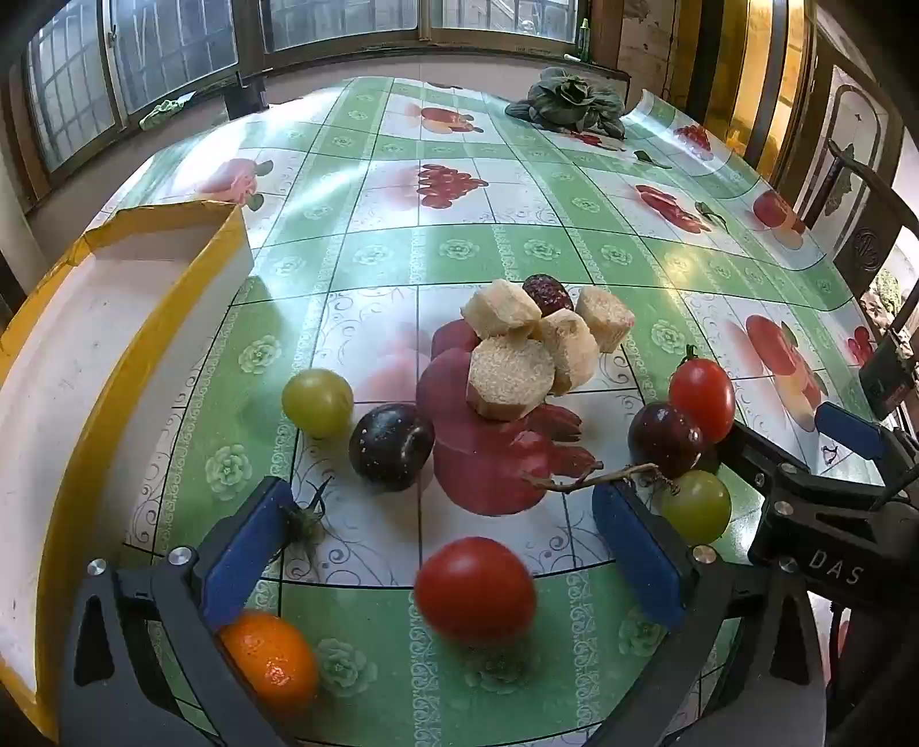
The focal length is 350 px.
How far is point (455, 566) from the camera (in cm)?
7.8
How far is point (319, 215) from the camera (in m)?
0.223
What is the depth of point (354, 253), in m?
0.192
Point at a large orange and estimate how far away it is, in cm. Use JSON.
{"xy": [266, 647], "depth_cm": 6.4}
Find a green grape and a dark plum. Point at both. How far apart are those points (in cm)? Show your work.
Green grape: at (317, 400), depth ≈ 11.4 cm
Dark plum: at (390, 442), depth ≈ 10.3 cm
Difference in the image plane ≈ 2.9 cm
Depth difference = 11.4 - 10.3 = 1.1 cm
Distance = √(difference in the image plane² + depth difference²) = √(2.9² + 1.1²) = 3.1 cm
